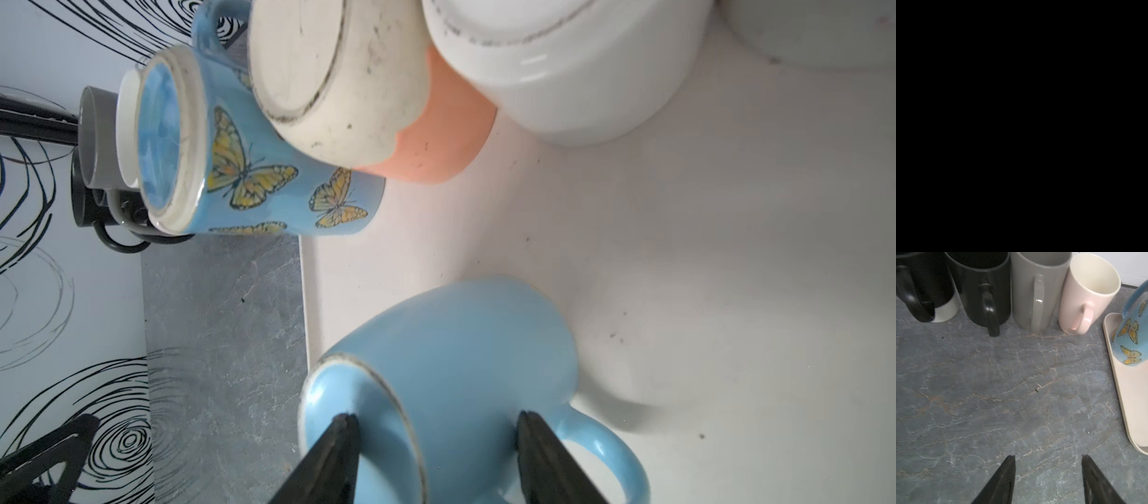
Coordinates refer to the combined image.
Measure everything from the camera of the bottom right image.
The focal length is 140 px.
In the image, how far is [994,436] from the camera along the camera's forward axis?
8.34 inches

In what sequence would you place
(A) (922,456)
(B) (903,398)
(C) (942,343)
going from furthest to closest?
(C) (942,343) → (B) (903,398) → (A) (922,456)

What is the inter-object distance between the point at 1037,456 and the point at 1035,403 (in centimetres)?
7.0

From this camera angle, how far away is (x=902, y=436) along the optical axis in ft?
0.69

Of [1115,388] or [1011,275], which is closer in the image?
[1011,275]

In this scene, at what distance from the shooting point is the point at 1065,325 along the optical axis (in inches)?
10.02

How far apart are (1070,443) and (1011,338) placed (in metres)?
0.19

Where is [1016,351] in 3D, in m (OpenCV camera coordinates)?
(-0.006, -0.043, 0.260)

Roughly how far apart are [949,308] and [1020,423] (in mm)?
205

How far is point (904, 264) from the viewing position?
180 millimetres

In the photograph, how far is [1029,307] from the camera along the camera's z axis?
22.6 centimetres

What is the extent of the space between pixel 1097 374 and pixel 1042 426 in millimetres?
138

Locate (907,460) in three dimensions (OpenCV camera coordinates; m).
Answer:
(-0.134, 0.093, 0.201)

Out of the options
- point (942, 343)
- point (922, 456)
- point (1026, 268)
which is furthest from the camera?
point (942, 343)

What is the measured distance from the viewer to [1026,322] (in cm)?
25.8

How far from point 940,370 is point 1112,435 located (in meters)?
0.29

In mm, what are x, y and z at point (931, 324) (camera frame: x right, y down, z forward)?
(-143, -82, 270)

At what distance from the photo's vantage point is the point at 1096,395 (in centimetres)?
23.7

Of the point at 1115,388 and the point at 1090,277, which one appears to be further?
the point at 1115,388

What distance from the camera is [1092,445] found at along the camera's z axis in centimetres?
20.9

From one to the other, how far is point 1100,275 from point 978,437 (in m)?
0.30

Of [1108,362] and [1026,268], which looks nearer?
[1026,268]

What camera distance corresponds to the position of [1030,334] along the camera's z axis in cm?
27.4
